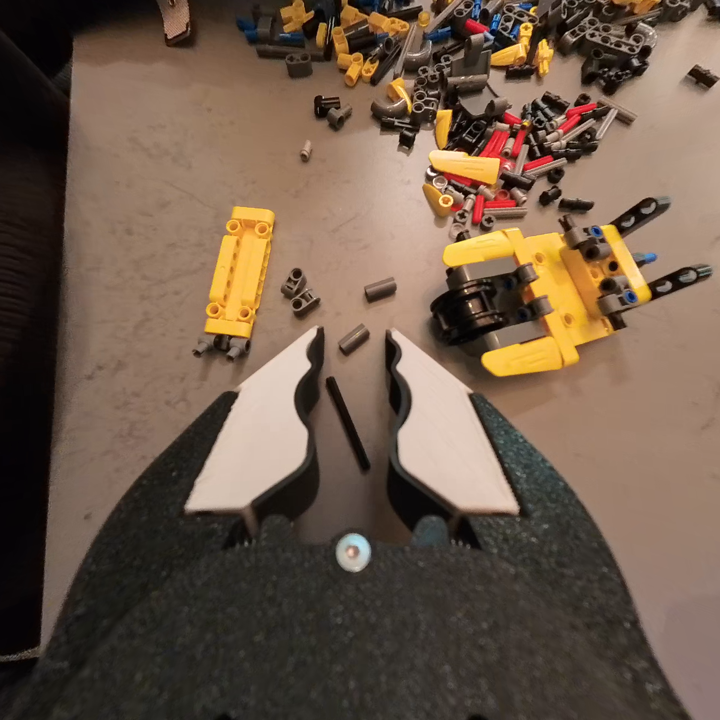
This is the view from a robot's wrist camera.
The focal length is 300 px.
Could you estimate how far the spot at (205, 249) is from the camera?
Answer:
About 17.0 cm.
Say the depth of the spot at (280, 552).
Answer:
Close to 5.2 cm.
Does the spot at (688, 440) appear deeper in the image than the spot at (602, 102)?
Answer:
Nope.
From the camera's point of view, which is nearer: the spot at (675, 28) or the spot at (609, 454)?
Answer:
Looks like the spot at (609, 454).
